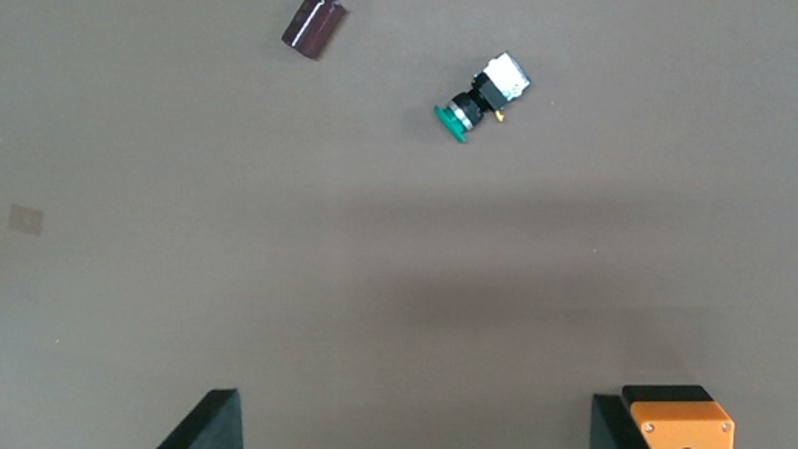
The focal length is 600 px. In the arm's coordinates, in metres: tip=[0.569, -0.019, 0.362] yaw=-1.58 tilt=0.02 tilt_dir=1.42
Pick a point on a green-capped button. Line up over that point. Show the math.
Green-capped button: pixel (482, 100)
Spot straight below the gripper: (451, 211)
Offset right in the picture ~ 0.027 m
Offset up in the picture ~ 0.095 m
Picture right, in the arm's axes = (cos(yaw), sin(yaw)) = (cos(-1.58), sin(-1.58)) = (-0.009, -1.000)
Picture up, in the arm's axes = (-sin(yaw), cos(yaw)) = (1.000, -0.009)
Move = offset right * picture right + offset up * picture up = 0.027 * (-0.009, -1.000) + 0.095 * (1.000, -0.009) = (0.095, -0.028) m
Target = tip + move = (0.569, -0.019) + (0.095, -0.028) = (0.664, -0.047) m
Distance to move = sqrt(0.095**2 + (-0.028)**2) = 0.099 m
Lined up before the move (within 0.02 m)? 0.099 >= 0.02, so no
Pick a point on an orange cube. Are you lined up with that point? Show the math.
Orange cube: pixel (681, 429)
Spot straight below the gripper: (451, 211)
Offset right in the picture ~ 0.188 m
Offset up in the picture ~ -0.175 m
Picture right, in the arm's axes = (cos(yaw), sin(yaw)) = (cos(-1.58), sin(-1.58)) = (-0.009, -1.000)
Picture up, in the arm's axes = (-sin(yaw), cos(yaw)) = (1.000, -0.009)
Move = offset right * picture right + offset up * picture up = 0.188 * (-0.009, -1.000) + (-0.175) * (1.000, -0.009) = (-0.177, -0.186) m
Target = tip + move = (0.569, -0.019) + (-0.177, -0.186) = (0.392, -0.205) m
Distance to move = sqrt((-0.177)**2 + (-0.186)**2) = 0.257 m
Lined up (within 0.02 m)? 0.257 >= 0.02, so no
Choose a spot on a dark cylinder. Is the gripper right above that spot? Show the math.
Dark cylinder: pixel (315, 20)
Spot straight below the gripper: (451, 211)
Offset right in the picture ~ -0.105 m
Offset up in the picture ~ 0.162 m
Picture right, in the arm's axes = (cos(yaw), sin(yaw)) = (cos(-1.58), sin(-1.58)) = (-0.009, -1.000)
Picture up, in the arm's axes = (-sin(yaw), cos(yaw)) = (1.000, -0.009)
Move = offset right * picture right + offset up * picture up = -0.105 * (-0.009, -1.000) + 0.162 * (1.000, -0.009) = (0.163, 0.104) m
Target = tip + move = (0.569, -0.019) + (0.163, 0.104) = (0.732, 0.085) m
Distance to move = sqrt(0.163**2 + 0.104**2) = 0.193 m
Lined up (within 0.02 m)? 0.193 >= 0.02, so no
